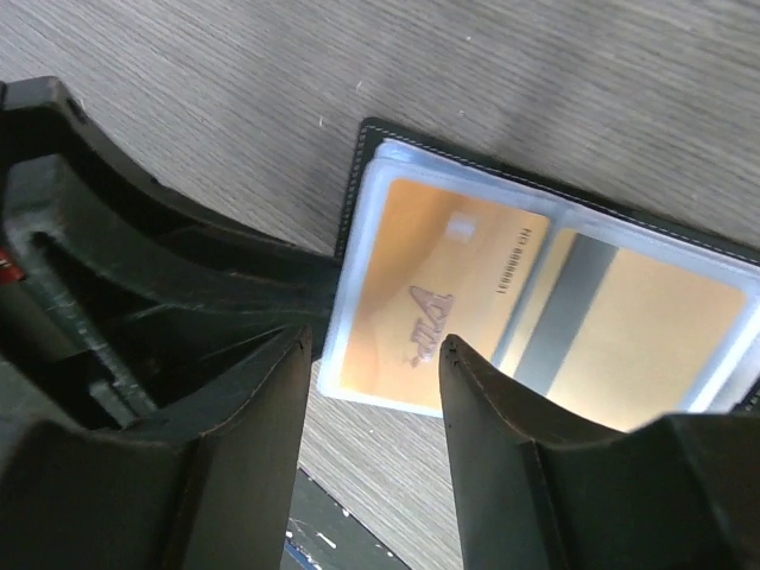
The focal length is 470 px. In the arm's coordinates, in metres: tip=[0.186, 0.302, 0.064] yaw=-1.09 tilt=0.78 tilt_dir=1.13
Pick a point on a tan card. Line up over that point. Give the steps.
Tan card: pixel (453, 258)
Going straight down, the gripper lands at: (404, 321)
Offset right in the image ≈ 0.015 m
Offset up in the image ≈ 0.025 m
Image right, in the arm's axes = (cos(yaw), sin(yaw)) = (cos(-1.09), sin(-1.09)) = (0.462, -0.887)
Image up, in the arm's axes = (-sin(yaw), cos(yaw)) = (0.887, 0.462)
Move = offset right · image right + offset up · image up = 0.015 · (0.462, -0.887) + 0.025 · (0.887, 0.462) = (0.029, -0.002) m
Goal = tip + move = (0.186, 0.302) + (0.029, -0.002) = (0.215, 0.300) m
Distance to move = √(0.029² + (-0.002)²) = 0.029 m
Lined up before the move (within 0.02 m)? 0.029 ≥ 0.02, so no
